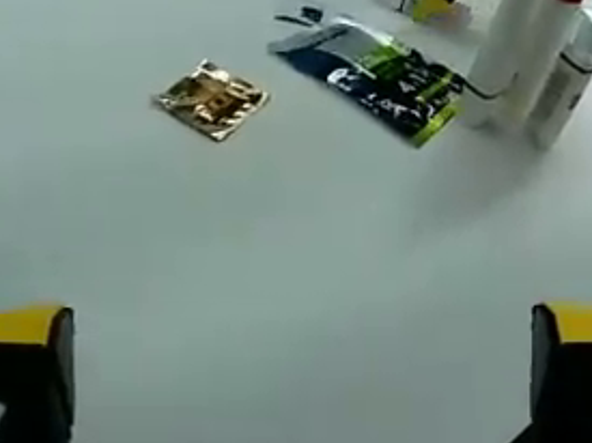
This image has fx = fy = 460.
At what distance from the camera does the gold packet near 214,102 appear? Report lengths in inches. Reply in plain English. I'd estimate 12.5 inches.
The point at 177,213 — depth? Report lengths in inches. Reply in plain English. Approximately 10.0 inches.
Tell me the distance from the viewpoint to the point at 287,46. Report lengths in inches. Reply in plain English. It's about 14.9 inches away.
